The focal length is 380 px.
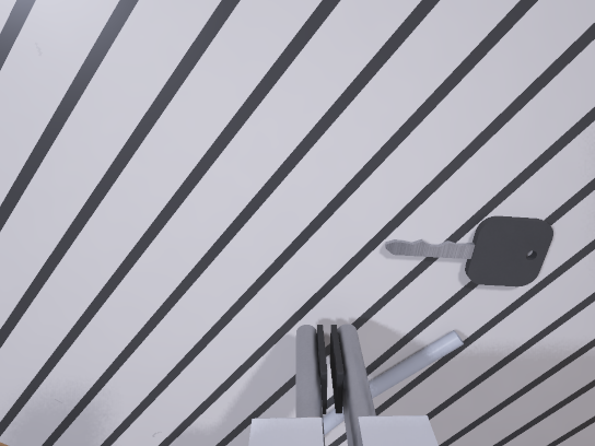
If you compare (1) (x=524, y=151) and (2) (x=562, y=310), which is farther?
(2) (x=562, y=310)

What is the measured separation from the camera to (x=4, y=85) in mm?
118

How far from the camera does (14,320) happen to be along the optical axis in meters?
0.15

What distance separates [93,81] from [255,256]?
0.08m

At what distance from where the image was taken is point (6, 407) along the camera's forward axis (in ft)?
0.57

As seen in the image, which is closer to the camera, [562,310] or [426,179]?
[426,179]

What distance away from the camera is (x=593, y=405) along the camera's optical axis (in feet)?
0.58

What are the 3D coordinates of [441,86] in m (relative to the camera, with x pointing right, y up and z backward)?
(0.044, 0.042, -0.118)

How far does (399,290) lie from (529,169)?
62 mm

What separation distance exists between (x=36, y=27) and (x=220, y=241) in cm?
8.2

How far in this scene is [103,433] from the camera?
0.592 ft

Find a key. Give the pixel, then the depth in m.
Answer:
[492,250], 0.139 m

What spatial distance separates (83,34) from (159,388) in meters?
0.14

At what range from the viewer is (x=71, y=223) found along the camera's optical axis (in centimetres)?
13.6

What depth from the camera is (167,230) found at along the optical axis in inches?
5.42

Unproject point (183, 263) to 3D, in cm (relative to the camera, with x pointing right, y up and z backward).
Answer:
(-4.2, -1.5, -14.3)

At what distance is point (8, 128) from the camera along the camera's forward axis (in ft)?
0.40
